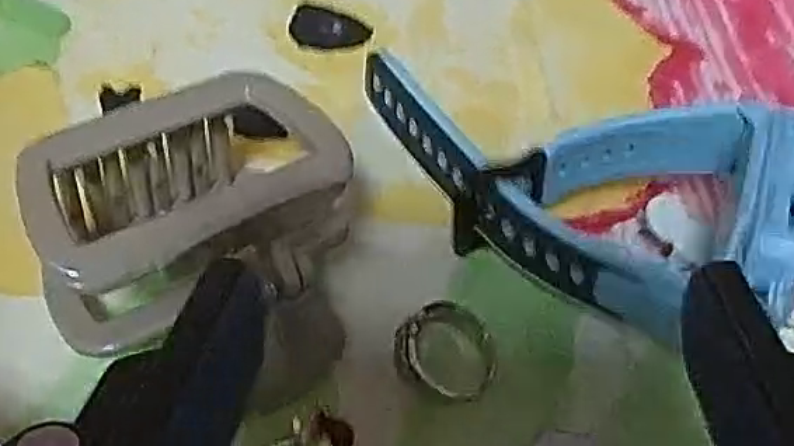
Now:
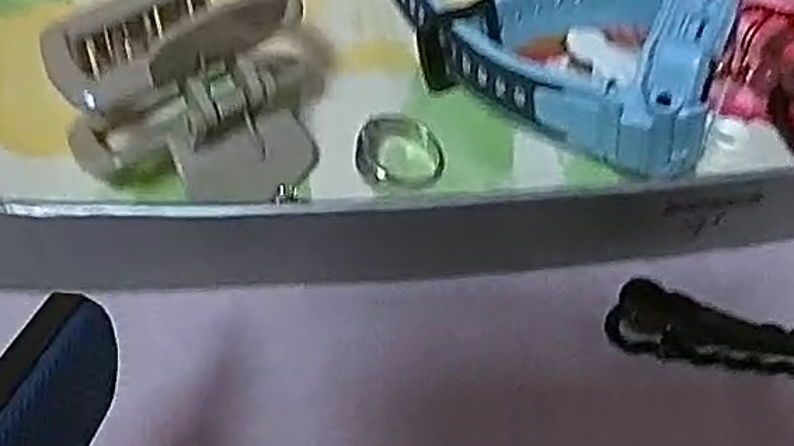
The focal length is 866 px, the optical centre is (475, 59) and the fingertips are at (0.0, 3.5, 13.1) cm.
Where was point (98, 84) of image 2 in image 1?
[86, 255]
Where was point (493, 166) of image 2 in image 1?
[549, 366]
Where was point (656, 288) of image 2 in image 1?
out of view
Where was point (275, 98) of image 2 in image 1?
[309, 282]
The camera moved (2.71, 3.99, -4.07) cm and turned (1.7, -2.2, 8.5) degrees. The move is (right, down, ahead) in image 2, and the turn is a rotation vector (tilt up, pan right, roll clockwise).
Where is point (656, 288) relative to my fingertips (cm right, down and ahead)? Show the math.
Match in image 1: out of view, so can't triangulate
Depth by eye ~ 17.5 cm
Right of the camera ~ 3.8 cm
Down from the camera ~ 4.8 cm
From the fingertips = (right, down, depth) - fingertips = (3.8, 4.8, 17.5) - (0.0, 3.5, 13.1) = (3.8, 1.3, 4.4) cm
Between the fingers? no
